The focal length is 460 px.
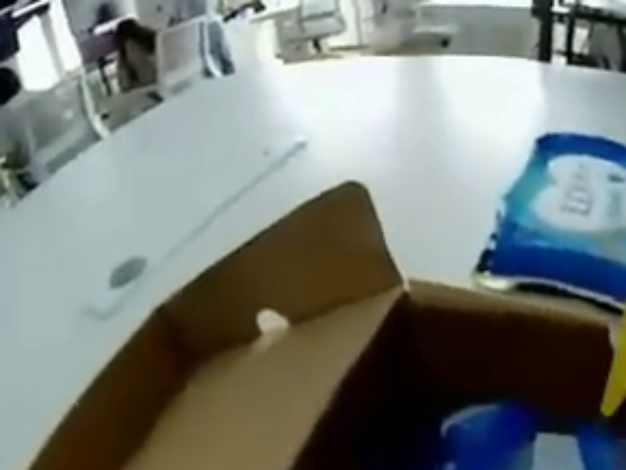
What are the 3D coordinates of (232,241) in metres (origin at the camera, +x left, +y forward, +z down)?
(0.066, 0.370, 0.004)

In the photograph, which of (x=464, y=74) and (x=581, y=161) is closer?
(x=581, y=161)

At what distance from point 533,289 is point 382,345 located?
14.7 centimetres

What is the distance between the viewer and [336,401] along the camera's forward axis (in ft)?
0.356

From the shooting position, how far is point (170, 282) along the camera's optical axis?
1.140 feet

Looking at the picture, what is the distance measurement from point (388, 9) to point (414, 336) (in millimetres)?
4747

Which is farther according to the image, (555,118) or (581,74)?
(581,74)

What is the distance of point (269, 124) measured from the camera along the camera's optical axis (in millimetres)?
617

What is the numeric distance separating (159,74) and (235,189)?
2.581m

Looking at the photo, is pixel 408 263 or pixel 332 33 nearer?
pixel 408 263

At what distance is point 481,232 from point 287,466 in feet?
0.801

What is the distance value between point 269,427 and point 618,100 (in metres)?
0.613

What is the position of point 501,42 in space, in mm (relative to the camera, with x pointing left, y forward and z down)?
(-859, 1998, -1009)

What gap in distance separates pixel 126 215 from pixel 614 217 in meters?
0.471

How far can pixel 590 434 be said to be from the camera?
0.109m

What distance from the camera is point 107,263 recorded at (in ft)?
1.354

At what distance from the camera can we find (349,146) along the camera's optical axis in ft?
1.576

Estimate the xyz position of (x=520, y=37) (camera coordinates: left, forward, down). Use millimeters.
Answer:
(-908, 1878, -996)

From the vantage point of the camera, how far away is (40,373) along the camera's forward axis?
0.996 ft

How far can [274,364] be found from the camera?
156 millimetres

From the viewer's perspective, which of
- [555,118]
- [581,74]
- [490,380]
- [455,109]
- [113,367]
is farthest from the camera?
[581,74]

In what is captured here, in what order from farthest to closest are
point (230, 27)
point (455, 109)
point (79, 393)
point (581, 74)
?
point (230, 27), point (581, 74), point (455, 109), point (79, 393)

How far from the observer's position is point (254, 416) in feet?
0.433
